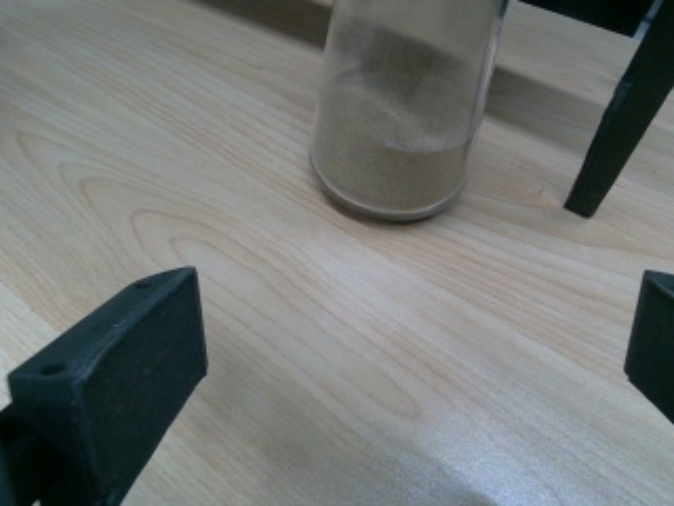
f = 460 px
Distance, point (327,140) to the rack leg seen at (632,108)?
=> 9.7 cm
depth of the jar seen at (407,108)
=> 12.6 cm
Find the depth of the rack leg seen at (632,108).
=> 13.6 cm
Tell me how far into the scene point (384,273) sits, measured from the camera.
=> 13.9 cm
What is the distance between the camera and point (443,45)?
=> 11.8 cm
